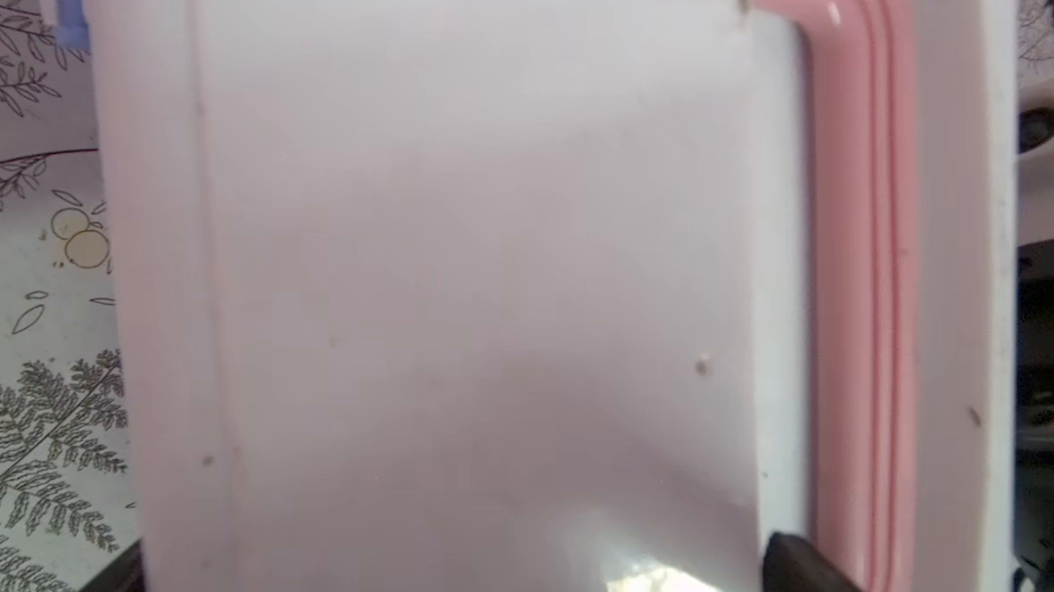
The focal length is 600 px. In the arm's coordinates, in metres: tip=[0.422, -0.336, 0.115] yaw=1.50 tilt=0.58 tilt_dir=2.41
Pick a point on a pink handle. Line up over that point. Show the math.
Pink handle: at (858, 219)
Spot straight below the gripper: (350, 385)
Offset right in the image ≈ 0.058 m
Offset up in the image ≈ 0.050 m
Image right, in the arm's axes = (cos(yaw), sin(yaw)) = (cos(1.50), sin(1.50)) = (0.071, 0.997)
Image up, in the arm's axes = (-sin(yaw), cos(yaw)) = (-0.997, 0.071)
Move = offset right · image right + offset up · image up = 0.058 · (0.071, 0.997) + 0.050 · (-0.997, 0.071) = (-0.046, 0.061) m
Goal = tip + move = (0.422, -0.336) + (-0.046, 0.061) = (0.376, -0.275) m
Distance to move = √((-0.046)² + 0.061²) = 0.076 m
Lined up to begin with (within 0.02 m)? 0.076 ≥ 0.02, so no
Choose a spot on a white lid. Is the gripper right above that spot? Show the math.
White lid: at (432, 128)
Spot straight below the gripper: (350, 385)
Offset right in the image ≈ -0.013 m (measured in the arm's xy plane; from this camera angle, the point appears right of the landing spot)
Offset up in the image ≈ 0.061 m
Image right, in the arm's axes = (cos(yaw), sin(yaw)) = (cos(1.50), sin(1.50)) = (0.071, 0.997)
Image up, in the arm's axes = (-sin(yaw), cos(yaw)) = (-0.997, 0.071)
Move = offset right · image right + offset up · image up = -0.013 · (0.071, 0.997) + 0.061 · (-0.997, 0.071) = (-0.062, -0.009) m
Goal = tip + move = (0.422, -0.336) + (-0.062, -0.009) = (0.360, -0.345) m
Distance to move = √((-0.062)² + (-0.009)²) = 0.063 m
Lined up (within 0.02 m)? 0.063 ≥ 0.02, so no
